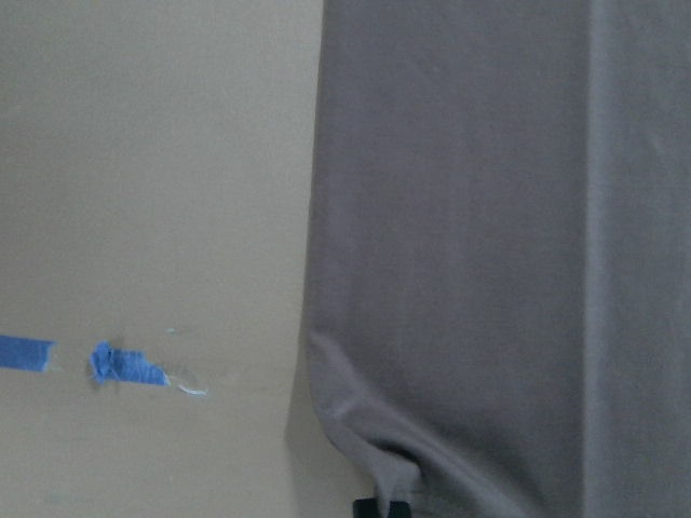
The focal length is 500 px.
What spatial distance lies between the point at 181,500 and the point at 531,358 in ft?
0.436

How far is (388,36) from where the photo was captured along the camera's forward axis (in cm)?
18.9

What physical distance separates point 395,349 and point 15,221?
0.136 m

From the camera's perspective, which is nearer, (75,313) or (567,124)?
(75,313)

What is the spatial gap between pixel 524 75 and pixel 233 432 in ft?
0.562

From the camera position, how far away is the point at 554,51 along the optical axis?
19.8cm

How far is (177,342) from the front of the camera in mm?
170

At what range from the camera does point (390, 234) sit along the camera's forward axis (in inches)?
7.22

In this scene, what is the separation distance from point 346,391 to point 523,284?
77 millimetres

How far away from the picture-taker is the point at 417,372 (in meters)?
0.181

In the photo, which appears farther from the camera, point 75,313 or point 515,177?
point 515,177

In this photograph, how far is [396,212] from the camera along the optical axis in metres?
0.184

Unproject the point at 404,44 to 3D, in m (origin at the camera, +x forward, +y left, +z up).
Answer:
(0.189, -0.022, 0.082)

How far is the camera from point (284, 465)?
0.172 m

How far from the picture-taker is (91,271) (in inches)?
6.61

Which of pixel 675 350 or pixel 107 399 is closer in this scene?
pixel 107 399

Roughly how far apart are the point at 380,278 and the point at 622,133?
11.5cm

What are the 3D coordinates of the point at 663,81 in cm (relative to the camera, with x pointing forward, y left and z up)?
(20.4, -13.0, 7.4)

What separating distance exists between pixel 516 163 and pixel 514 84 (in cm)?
3.1

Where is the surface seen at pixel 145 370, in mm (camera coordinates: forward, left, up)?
(168, 67, -36)

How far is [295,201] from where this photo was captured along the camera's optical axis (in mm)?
179
